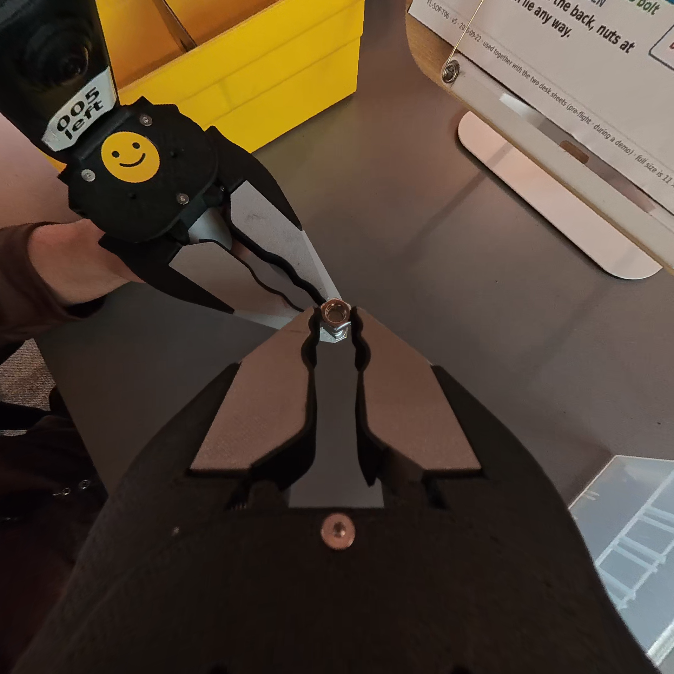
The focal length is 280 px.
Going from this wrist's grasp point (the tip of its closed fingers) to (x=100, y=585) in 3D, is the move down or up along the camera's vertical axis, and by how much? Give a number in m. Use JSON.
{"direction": "down", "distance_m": 0.054}

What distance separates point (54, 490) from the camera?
0.966 feet

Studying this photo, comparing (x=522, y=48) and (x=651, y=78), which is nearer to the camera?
(x=651, y=78)

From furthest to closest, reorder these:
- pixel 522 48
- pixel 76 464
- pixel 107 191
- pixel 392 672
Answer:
1. pixel 76 464
2. pixel 522 48
3. pixel 107 191
4. pixel 392 672

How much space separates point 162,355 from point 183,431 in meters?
0.226

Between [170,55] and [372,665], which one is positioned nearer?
[372,665]

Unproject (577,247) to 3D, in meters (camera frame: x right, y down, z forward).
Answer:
(0.217, -0.081, 0.255)

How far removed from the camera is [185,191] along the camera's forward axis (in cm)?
14.8

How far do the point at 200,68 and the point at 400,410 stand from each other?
11.04 inches

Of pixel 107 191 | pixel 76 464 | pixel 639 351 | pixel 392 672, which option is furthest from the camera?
pixel 76 464

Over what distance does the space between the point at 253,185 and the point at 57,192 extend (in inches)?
12.13

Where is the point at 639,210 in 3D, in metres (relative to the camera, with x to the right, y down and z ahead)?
(0.170, -0.071, 0.159)

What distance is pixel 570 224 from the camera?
0.256 metres

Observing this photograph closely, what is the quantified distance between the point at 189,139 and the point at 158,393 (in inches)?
8.08

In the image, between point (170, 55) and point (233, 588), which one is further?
point (170, 55)

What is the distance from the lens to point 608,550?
0.162 m

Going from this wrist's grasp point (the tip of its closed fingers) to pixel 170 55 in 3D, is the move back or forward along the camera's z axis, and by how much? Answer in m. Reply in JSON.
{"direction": "forward", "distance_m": 0.180}

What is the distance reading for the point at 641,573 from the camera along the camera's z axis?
0.140 meters

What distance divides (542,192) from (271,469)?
33.2cm

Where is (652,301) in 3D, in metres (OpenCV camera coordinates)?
(0.268, -0.031, 0.240)

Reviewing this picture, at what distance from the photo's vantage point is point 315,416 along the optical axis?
0.078 m

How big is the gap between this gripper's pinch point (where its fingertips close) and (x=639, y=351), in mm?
262

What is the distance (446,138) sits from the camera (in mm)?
289

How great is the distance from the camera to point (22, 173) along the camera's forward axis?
1.045ft

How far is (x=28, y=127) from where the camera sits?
108 millimetres

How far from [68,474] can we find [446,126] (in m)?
0.554

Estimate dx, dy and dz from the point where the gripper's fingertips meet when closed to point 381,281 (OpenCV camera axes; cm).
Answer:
(4.2, -3.7, 10.9)
